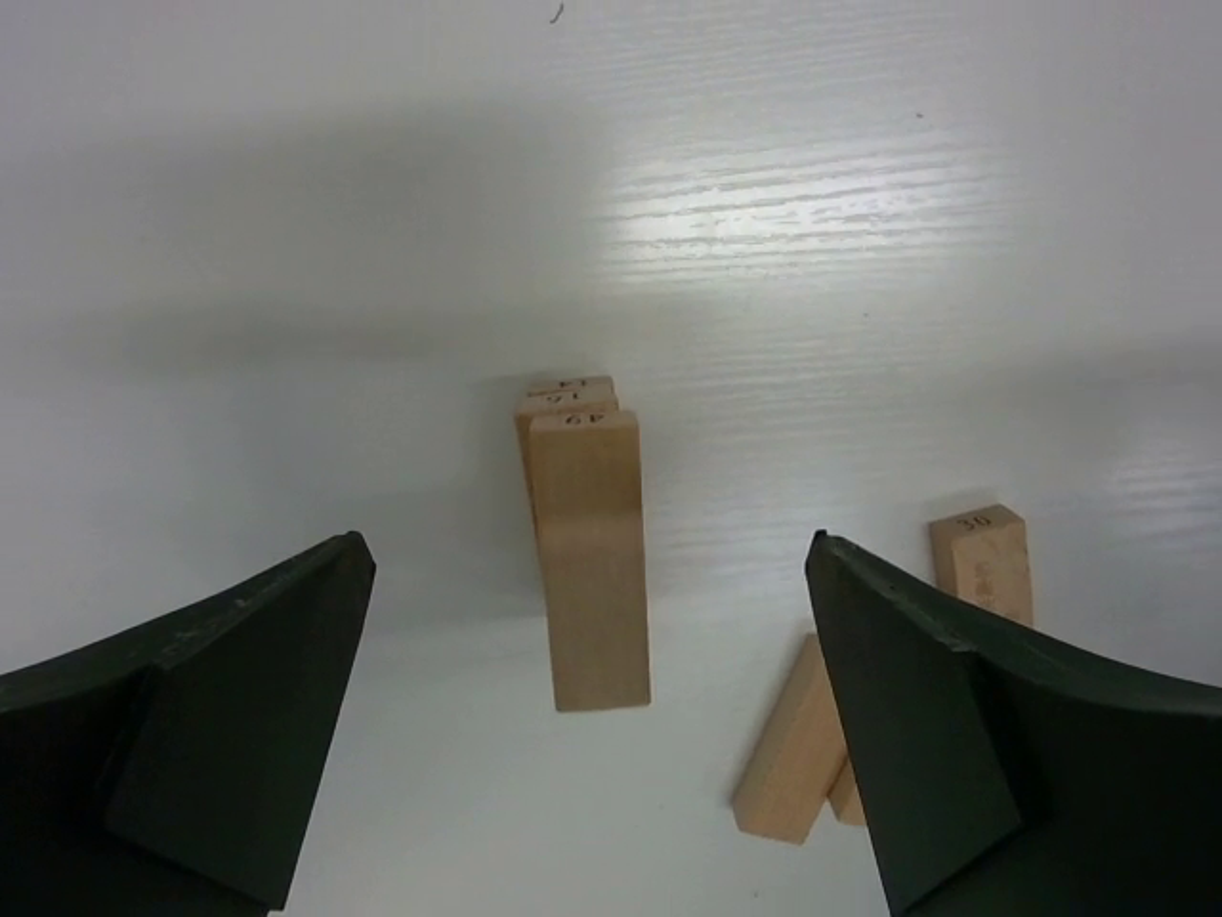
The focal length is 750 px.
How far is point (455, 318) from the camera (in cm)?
21.3
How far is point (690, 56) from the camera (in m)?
0.20
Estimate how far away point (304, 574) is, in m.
0.12
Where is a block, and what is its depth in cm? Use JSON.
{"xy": [583, 453], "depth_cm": 16.9}
